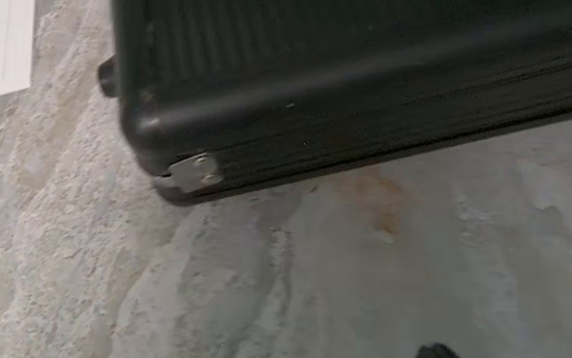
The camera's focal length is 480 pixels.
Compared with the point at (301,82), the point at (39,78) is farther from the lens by 71 mm.
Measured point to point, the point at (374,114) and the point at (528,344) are 79 mm apart.
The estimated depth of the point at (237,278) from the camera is 181 mm.
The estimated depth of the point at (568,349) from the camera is 178 mm.
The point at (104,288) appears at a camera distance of 178 mm.
